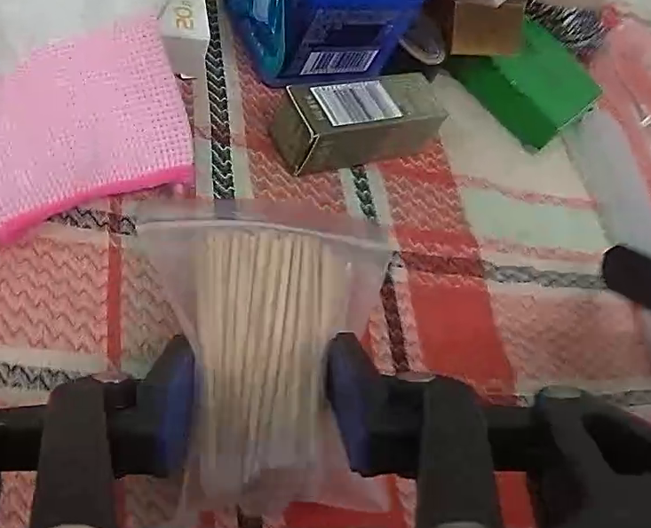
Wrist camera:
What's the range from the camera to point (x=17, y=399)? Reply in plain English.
Relative to the camera, point (x=17, y=399) sits at a depth of 14.5 centimetres.

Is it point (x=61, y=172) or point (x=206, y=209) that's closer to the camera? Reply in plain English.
Between point (x=61, y=172) and point (x=206, y=209), the one more in the foreground is point (x=61, y=172).

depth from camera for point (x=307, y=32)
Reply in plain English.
Point (x=307, y=32) sits 21.4 centimetres from the camera.

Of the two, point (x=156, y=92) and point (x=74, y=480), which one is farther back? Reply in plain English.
Of point (x=156, y=92) and point (x=74, y=480), the camera is farther from point (x=156, y=92).

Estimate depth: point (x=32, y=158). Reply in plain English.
The distance between the lens and point (x=32, y=158) is 16.9 centimetres.

